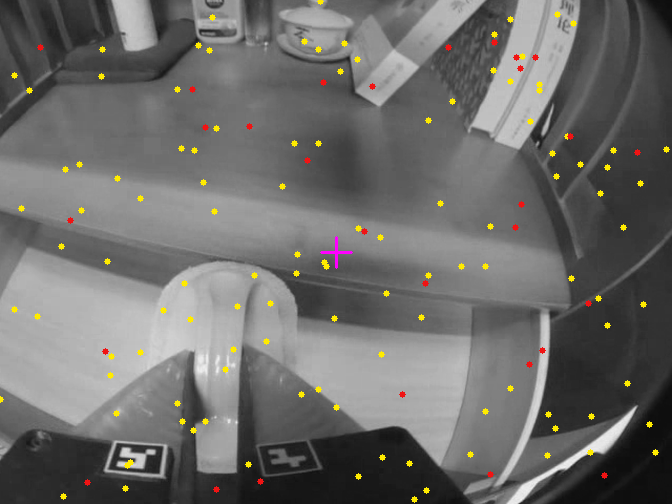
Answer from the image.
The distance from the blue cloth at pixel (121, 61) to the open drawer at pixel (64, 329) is 322 millimetres.
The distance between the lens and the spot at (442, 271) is 211 millimetres.
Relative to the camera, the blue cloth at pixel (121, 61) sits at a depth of 242 millimetres.
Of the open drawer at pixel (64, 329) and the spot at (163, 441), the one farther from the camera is the open drawer at pixel (64, 329).
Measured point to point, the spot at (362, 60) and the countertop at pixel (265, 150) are 170 millimetres apart.
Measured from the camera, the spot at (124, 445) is 58 millimetres away.
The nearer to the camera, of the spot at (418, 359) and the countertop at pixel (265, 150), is the countertop at pixel (265, 150).
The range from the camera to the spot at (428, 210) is 234 millimetres.
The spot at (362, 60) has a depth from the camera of 291 millimetres.
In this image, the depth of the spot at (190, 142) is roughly 224 millimetres.
